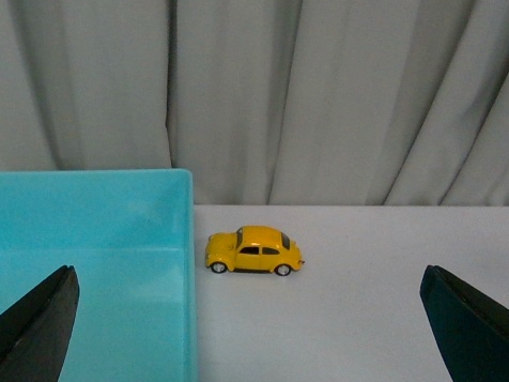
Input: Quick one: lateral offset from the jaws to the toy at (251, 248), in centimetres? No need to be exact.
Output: right: 4
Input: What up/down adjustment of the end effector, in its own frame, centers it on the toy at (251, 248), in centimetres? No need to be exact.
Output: down: 22
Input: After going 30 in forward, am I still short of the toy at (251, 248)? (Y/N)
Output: N
